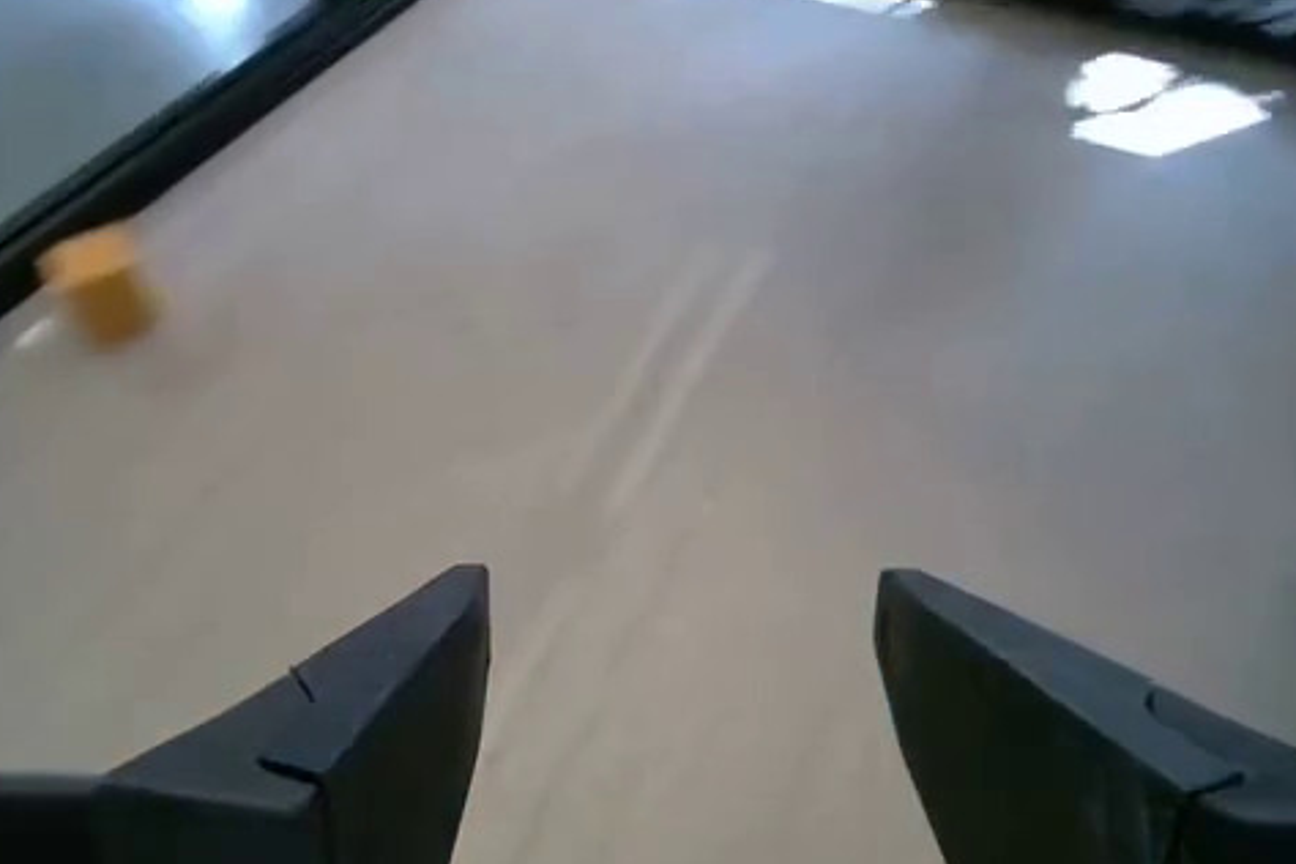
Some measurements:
1. the orange block near column 102, row 282, width
Use metres. Leave out the unit.
0.035
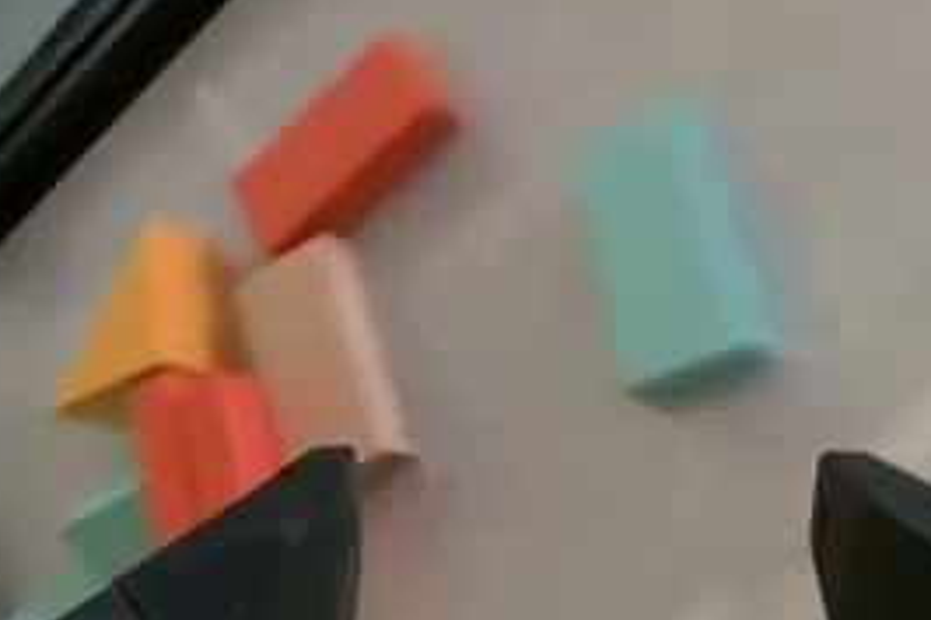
2. the mint block near column 670, row 253, width
Use metres. Leave out the unit.
0.034
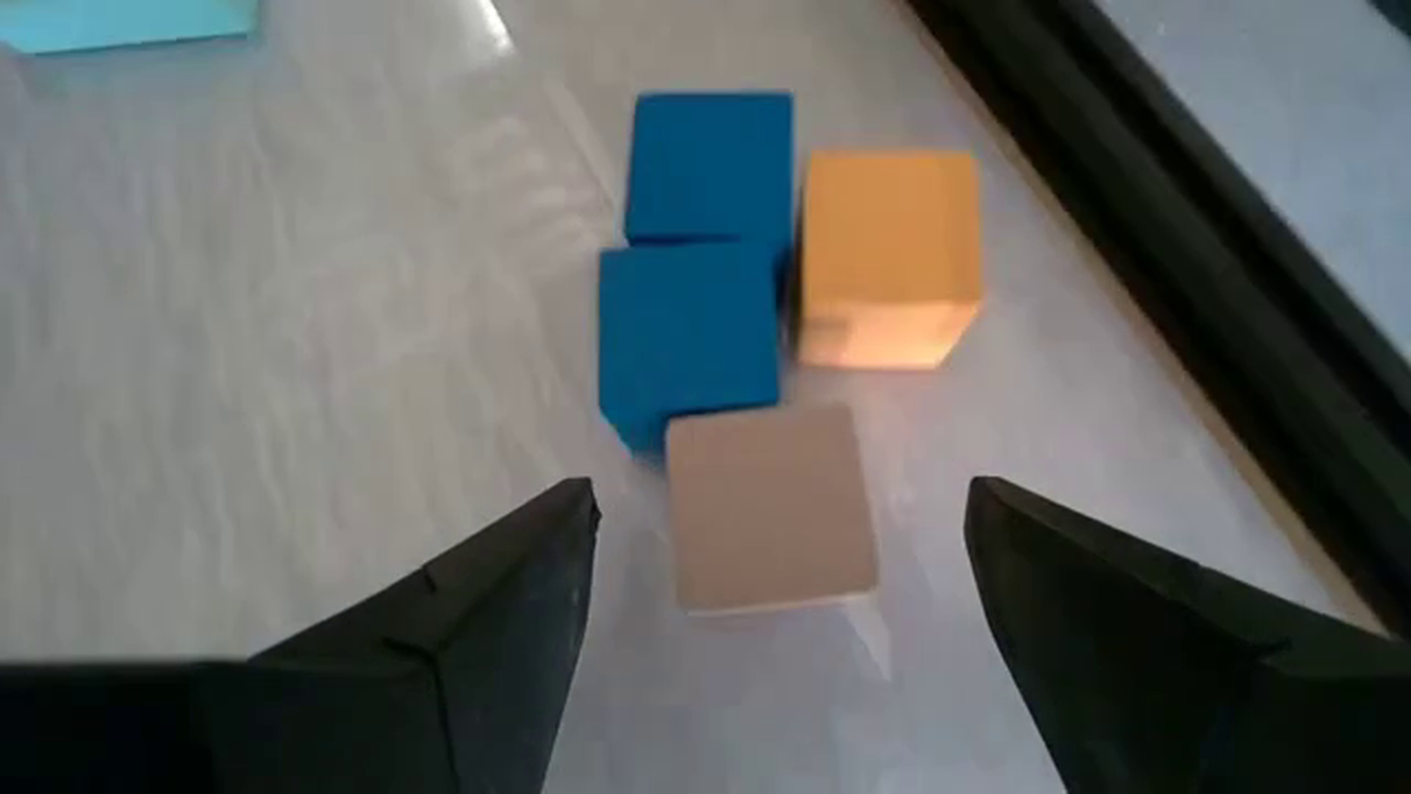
3. the orange-yellow block near column 887, row 254, width
Use metres. Leave out the unit.
0.028
